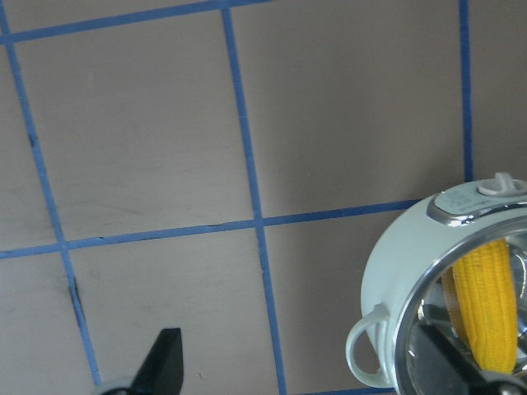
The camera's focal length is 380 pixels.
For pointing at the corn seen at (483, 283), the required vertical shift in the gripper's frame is down.
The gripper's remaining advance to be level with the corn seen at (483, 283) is 17.9 cm.
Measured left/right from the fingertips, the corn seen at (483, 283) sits 18.4 cm to the right.
